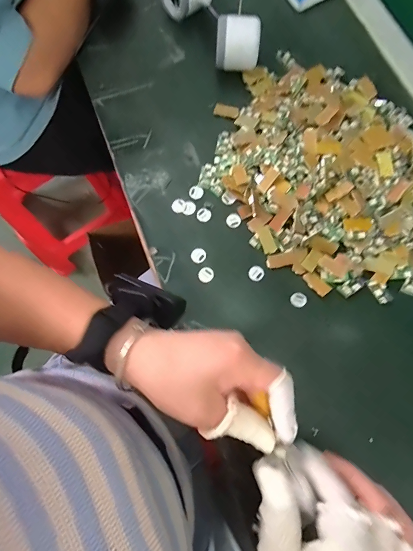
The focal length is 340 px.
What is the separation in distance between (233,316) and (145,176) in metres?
0.205

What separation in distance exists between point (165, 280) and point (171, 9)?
0.404 meters

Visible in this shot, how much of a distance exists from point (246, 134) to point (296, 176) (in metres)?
0.086

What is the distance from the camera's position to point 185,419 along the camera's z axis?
23.7 centimetres

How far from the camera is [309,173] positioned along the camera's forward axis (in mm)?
402

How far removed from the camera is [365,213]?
1.282 ft

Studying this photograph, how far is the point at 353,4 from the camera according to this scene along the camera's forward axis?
0.515 meters

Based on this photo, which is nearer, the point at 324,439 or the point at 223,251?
the point at 324,439

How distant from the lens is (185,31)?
19.42 inches

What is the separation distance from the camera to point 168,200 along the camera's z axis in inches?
16.17

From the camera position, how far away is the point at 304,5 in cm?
50.9

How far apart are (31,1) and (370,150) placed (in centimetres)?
45.1

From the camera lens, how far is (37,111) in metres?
0.620

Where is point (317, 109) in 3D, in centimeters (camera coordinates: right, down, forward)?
(14.2, -21.2, 42.9)

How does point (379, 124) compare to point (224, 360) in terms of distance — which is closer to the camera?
point (224, 360)

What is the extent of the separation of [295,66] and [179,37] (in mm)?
174

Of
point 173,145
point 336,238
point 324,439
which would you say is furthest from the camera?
point 173,145

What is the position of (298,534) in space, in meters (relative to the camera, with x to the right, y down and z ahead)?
(0.063, 0.178, 0.232)

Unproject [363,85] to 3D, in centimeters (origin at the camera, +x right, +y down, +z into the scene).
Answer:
(21.3, -25.7, 45.5)

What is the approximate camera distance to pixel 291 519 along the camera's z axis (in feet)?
0.769

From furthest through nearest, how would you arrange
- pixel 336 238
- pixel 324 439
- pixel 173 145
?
1. pixel 173 145
2. pixel 336 238
3. pixel 324 439

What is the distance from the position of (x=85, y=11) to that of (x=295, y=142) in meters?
0.343
